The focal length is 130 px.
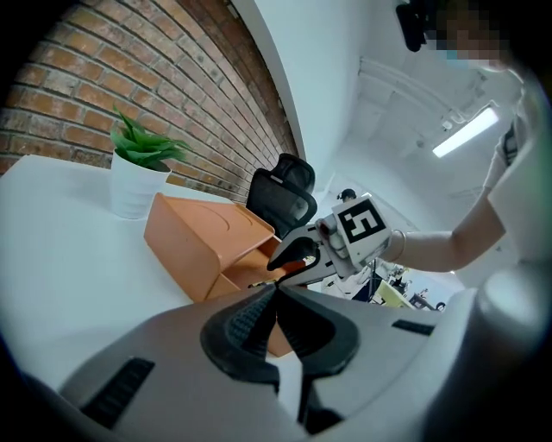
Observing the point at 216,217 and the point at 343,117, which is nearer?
the point at 216,217

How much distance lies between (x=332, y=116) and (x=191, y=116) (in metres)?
1.476

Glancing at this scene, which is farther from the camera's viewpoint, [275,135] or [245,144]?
[275,135]

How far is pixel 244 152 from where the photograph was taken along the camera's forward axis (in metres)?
0.769

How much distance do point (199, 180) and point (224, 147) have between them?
227 mm

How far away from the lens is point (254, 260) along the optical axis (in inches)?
12.09

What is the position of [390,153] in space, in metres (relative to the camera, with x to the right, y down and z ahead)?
(2.508, -1.483, 2.115)

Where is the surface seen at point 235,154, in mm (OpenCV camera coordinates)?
(-245, -398, 719)

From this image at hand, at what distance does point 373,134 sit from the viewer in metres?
2.059

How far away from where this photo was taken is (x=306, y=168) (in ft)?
2.233

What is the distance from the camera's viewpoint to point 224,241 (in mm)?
173

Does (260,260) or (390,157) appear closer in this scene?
(260,260)

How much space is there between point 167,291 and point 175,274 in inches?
0.94

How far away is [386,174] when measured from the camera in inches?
86.31

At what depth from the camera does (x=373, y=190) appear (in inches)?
91.63

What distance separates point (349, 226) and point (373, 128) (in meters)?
3.107

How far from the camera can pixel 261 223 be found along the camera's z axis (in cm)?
35.7

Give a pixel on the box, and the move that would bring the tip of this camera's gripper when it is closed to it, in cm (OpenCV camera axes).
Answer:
(194, 242), offset (-9.7, -3.0, 1.9)

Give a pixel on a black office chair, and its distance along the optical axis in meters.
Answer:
(284,194), 0.712 meters
